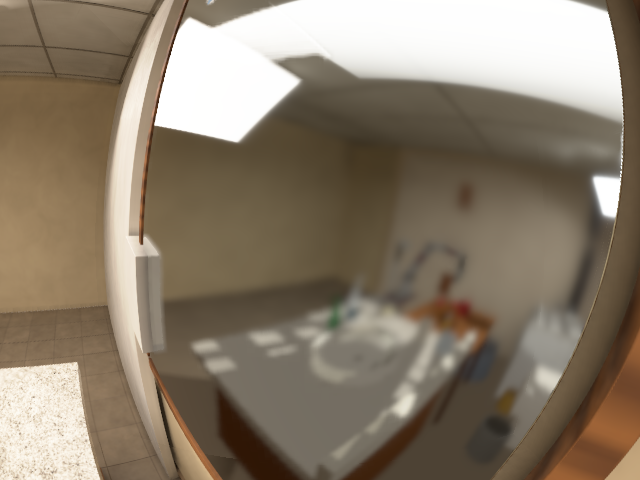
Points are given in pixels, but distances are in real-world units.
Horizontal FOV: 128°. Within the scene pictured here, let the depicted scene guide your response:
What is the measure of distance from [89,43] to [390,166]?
2.448m

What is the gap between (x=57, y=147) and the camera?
1997 mm

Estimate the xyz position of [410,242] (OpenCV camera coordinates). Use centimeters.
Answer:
(5.5, 0.2, 16.7)

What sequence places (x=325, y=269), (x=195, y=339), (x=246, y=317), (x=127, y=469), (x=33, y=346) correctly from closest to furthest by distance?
(x=325, y=269) → (x=246, y=317) → (x=195, y=339) → (x=127, y=469) → (x=33, y=346)

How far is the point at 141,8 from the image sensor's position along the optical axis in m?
0.969

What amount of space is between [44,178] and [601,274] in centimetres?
363.9

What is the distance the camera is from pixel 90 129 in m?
2.219

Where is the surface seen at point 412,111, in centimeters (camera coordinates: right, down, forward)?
(5.8, -8.1, 16.1)

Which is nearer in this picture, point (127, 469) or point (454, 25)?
point (454, 25)

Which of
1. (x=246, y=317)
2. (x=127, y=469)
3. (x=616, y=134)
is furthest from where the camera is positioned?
(x=127, y=469)

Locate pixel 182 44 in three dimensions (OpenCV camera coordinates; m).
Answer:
(-0.347, -0.494, 0.546)

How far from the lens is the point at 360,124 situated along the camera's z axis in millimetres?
190

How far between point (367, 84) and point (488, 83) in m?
0.088

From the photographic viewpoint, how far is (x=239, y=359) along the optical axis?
1.066 feet

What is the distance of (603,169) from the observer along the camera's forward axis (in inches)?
3.38

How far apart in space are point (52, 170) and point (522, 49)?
140.35 inches

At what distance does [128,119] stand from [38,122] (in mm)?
2254

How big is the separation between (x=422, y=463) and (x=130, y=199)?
3.282ft

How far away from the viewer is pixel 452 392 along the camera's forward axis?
145 mm

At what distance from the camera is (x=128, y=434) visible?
1.320 meters

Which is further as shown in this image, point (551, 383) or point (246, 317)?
point (246, 317)

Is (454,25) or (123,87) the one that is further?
(123,87)

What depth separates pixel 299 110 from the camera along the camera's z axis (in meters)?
0.235
